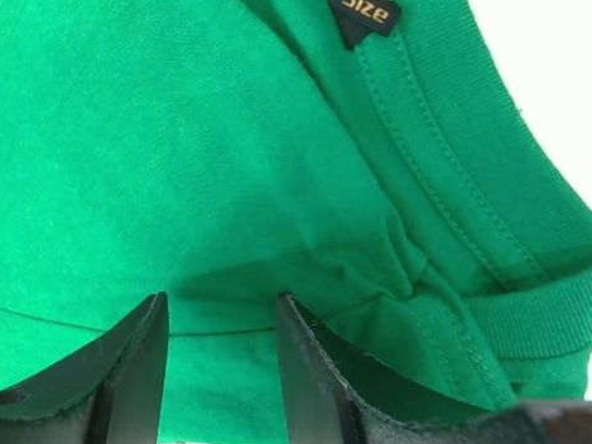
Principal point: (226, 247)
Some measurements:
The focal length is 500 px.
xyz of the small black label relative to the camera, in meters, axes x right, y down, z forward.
(0.033, -0.058, 0.120)
